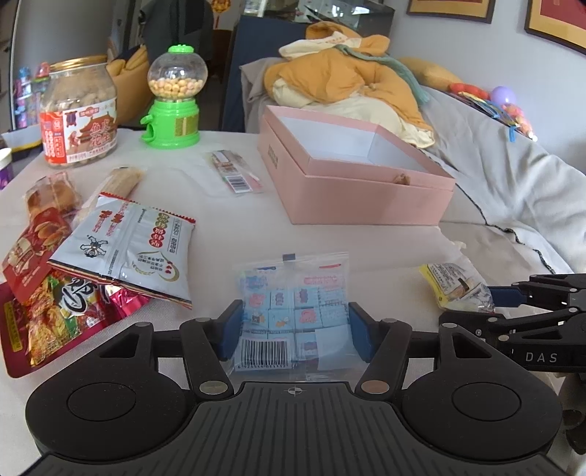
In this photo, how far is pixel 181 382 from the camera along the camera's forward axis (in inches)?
4.57

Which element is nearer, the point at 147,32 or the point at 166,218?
the point at 166,218

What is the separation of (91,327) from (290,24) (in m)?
1.662

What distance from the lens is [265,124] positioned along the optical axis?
33.8cm

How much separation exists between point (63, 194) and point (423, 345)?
28.6 centimetres

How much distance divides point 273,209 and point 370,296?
12.3cm

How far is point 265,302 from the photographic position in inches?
5.62

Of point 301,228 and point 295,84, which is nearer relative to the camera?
point 301,228

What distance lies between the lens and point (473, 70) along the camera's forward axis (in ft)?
2.949

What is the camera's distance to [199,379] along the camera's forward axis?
6.3cm

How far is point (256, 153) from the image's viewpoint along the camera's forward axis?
0.365m

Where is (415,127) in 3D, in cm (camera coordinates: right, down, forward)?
(46.2, -43.6, 90.5)

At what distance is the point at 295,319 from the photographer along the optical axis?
0.135 m

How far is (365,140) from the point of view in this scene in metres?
0.429

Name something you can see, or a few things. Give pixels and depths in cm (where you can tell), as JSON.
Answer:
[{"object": "peanut jar", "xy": [79, 110], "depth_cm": 21.8}, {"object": "clear packet", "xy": [234, 172]}, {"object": "open pink box", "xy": [352, 190], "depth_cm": 24.3}, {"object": "green candy dispenser", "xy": [176, 99], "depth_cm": 31.1}]

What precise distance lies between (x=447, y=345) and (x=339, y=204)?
0.188 m

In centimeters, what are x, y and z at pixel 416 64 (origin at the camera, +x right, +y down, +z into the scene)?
(56.9, -82.8, 98.6)

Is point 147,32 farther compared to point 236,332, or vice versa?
point 147,32
